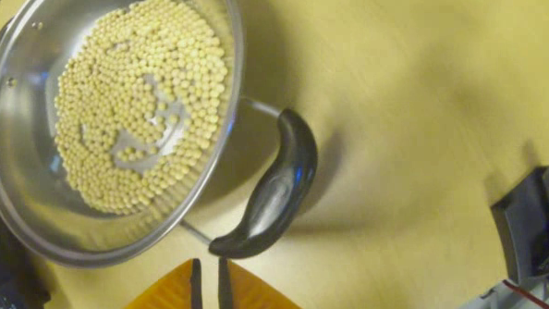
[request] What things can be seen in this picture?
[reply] A metal pan of soybean-like beans, orange gripper fingers, and dark equipment at the edges
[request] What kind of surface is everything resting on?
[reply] A smooth, yellowish tabletop
[request] How far away does the steel pot seen at [26, 110] sit from the point where this was shot in centimetres? Roughly is fine. Write numbers in words.
[reply] twenty-one centimetres
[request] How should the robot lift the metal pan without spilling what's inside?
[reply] Grip it firmly by its handles and keep it level while lifting slowly.
